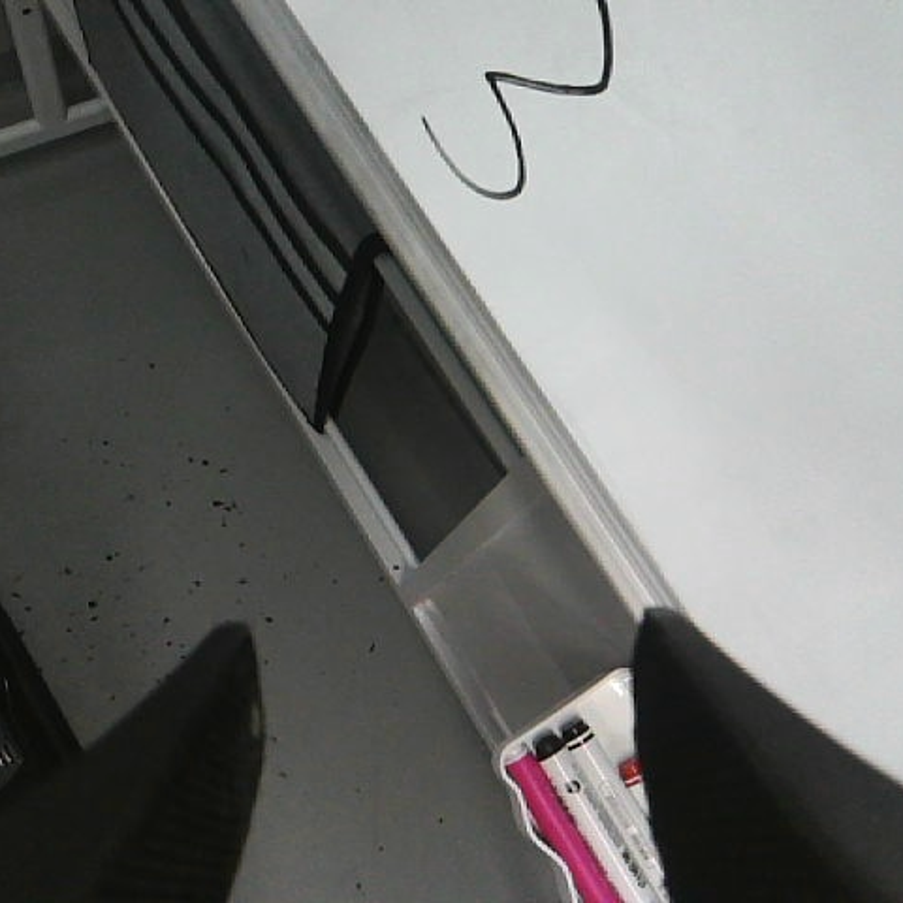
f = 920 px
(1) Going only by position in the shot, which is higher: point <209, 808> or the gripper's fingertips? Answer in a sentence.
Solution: In the shot, the gripper's fingertips appear higher than point <209, 808>.
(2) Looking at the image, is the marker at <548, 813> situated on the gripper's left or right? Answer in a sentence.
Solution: Relative to my fingers, the marker at <548, 813> is on my right.
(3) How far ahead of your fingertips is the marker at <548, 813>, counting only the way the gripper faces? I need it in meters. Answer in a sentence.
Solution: Only counting the approach direction, the marker at <548, 813> is forward of the fingertip plane by 0.248 m.
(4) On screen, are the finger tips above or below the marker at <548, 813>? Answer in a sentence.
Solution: The finger tips appear above the marker at <548, 813> in the photo.
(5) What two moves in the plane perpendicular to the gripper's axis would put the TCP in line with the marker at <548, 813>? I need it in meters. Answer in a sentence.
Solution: To line the gripper up with the marker at <548, 813> in its own frame, it should move 0.048 m to the right and 0.252 m down.
